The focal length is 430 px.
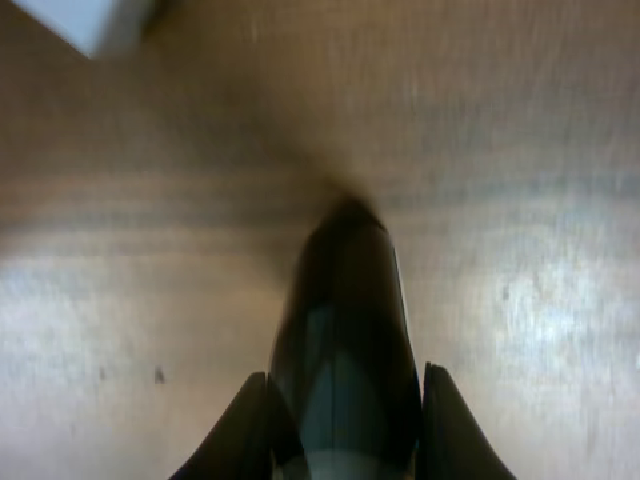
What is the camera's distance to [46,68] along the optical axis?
0.422 feet

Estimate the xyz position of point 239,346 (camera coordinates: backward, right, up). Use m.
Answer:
(-0.171, -0.032, -0.042)

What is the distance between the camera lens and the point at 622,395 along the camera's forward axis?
0.550 ft

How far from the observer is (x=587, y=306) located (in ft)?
0.494

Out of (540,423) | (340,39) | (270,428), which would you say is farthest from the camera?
(540,423)

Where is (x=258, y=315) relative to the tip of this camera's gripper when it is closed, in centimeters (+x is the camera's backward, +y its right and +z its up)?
(-6.9, -2.4, 0.6)

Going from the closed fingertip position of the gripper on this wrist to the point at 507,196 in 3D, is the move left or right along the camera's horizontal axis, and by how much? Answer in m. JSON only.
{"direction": "right", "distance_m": 0.059}

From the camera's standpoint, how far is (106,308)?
0.552 ft

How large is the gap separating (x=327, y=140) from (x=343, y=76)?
1.9 centimetres

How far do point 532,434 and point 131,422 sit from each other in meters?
0.177

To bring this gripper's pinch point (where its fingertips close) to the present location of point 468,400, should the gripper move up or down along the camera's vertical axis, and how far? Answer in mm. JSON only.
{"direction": "down", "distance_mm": 31}

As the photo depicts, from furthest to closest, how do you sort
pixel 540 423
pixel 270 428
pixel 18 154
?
1. pixel 540 423
2. pixel 18 154
3. pixel 270 428

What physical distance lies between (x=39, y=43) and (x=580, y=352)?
20.8 cm

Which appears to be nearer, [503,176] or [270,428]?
[270,428]

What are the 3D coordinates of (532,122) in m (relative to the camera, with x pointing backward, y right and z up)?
(-0.124, 0.062, 0.034)

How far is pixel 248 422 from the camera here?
0.074 metres

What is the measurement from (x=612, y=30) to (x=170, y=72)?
12.2 centimetres

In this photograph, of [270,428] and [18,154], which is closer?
[270,428]

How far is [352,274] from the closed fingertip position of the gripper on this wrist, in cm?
3.0

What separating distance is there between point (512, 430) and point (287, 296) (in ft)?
0.373

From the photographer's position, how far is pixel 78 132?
5.39 inches

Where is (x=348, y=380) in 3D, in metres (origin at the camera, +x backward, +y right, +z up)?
(-0.079, 0.005, -0.026)

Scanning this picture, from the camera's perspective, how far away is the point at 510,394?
0.172m

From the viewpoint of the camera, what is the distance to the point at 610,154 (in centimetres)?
12.7

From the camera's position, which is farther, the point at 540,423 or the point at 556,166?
the point at 540,423

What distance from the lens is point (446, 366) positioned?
168 millimetres

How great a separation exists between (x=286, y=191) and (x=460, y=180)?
0.055 m
